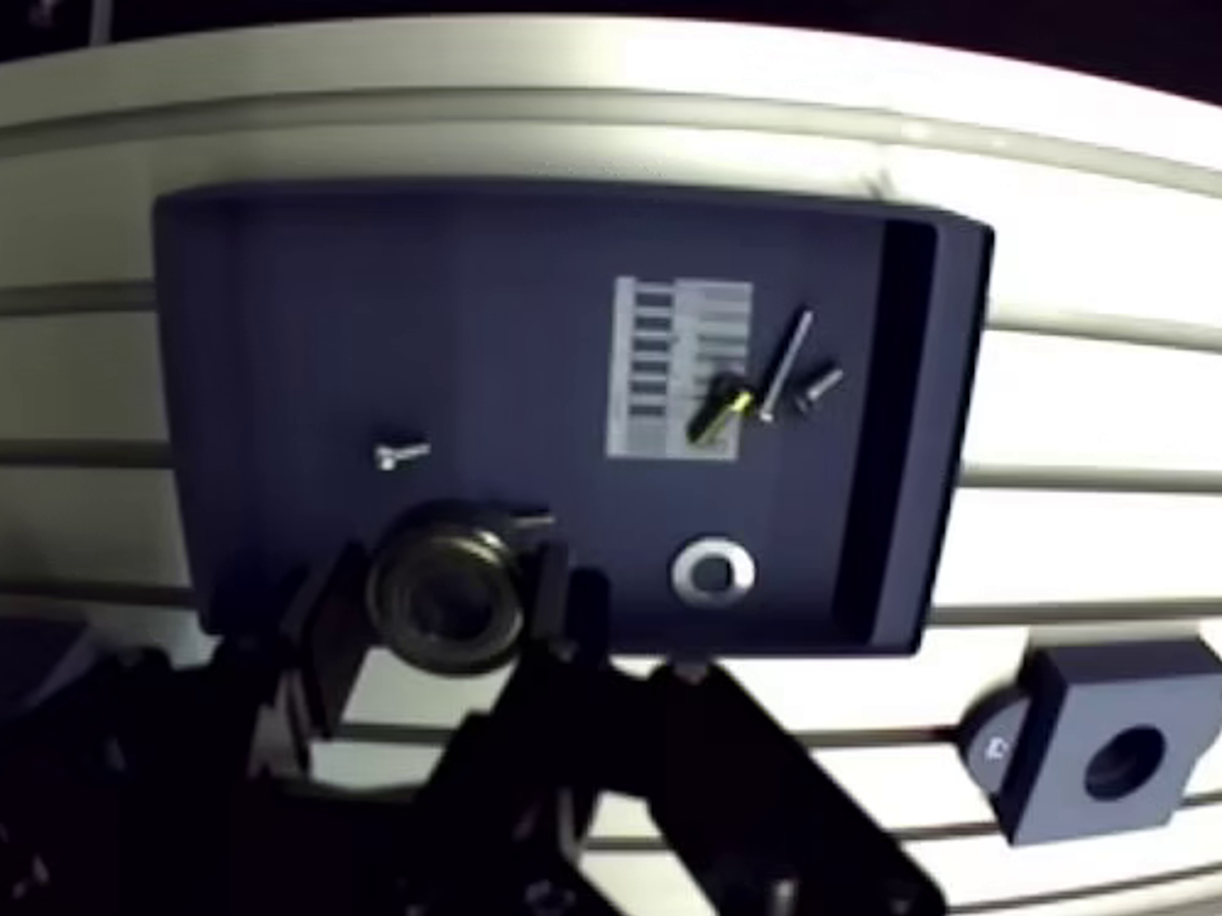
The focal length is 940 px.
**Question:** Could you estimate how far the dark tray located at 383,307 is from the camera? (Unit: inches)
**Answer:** 9.5 inches.

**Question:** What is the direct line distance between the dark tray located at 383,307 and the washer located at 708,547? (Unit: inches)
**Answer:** 4.4 inches.

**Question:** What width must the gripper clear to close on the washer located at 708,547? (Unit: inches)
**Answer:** 1.0 inches.

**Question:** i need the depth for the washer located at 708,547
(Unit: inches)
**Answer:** 10.5 inches.

